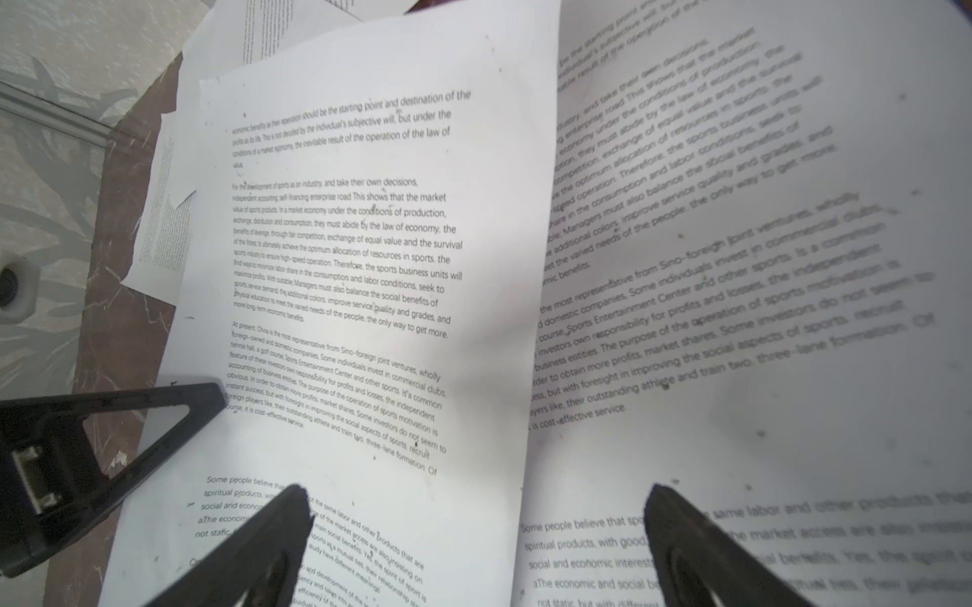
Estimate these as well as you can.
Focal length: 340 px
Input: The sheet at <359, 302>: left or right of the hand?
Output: Left
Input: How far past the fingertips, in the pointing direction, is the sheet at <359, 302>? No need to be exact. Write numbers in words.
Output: Ninety-eight millimetres
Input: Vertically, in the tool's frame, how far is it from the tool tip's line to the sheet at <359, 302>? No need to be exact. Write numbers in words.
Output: Up: nine millimetres
